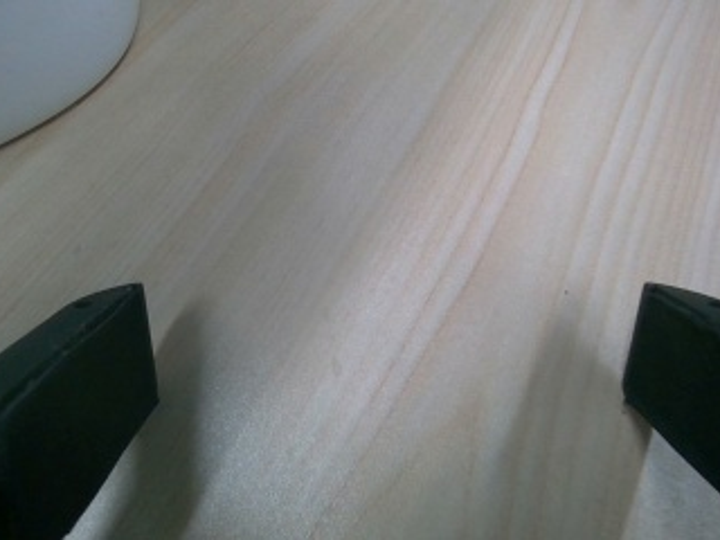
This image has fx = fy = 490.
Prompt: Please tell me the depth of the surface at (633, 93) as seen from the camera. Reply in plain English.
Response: Looking through the camera, the surface at (633, 93) is about 14.1 centimeters away.

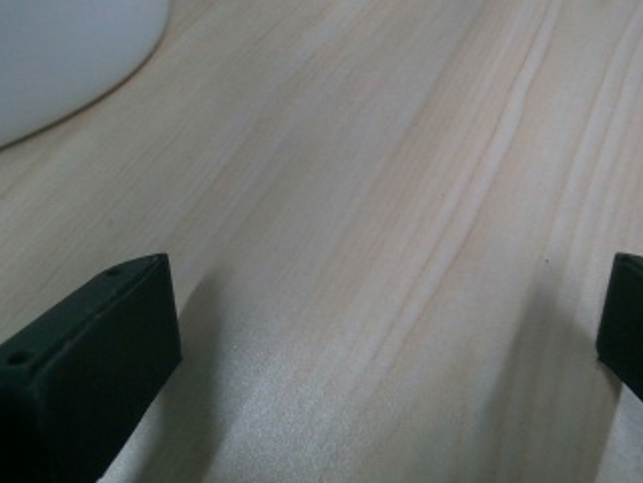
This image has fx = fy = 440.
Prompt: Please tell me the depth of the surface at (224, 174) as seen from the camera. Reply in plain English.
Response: Looking through the camera, the surface at (224, 174) is about 12.2 centimeters away.

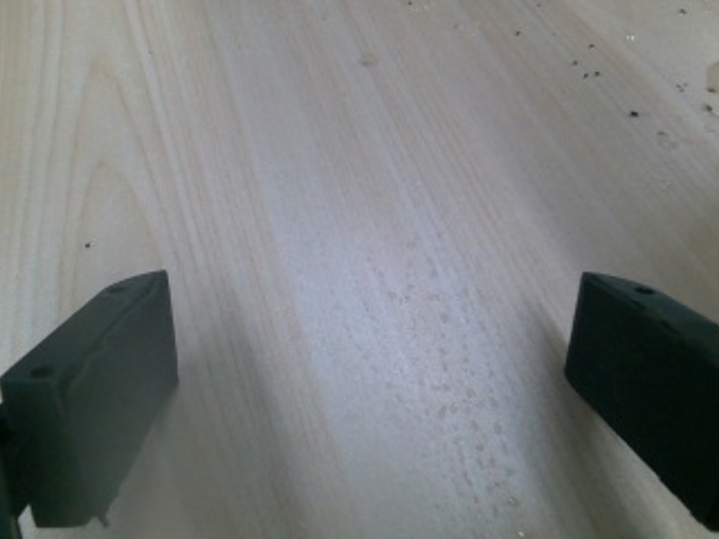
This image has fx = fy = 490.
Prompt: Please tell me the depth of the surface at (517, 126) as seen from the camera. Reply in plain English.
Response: Looking through the camera, the surface at (517, 126) is about 13.8 centimeters away.

